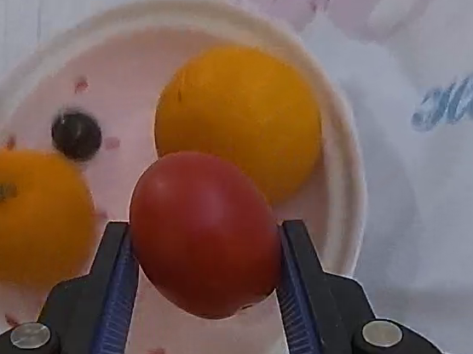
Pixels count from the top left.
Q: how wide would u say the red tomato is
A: 31 millimetres
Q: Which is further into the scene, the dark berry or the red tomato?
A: the dark berry
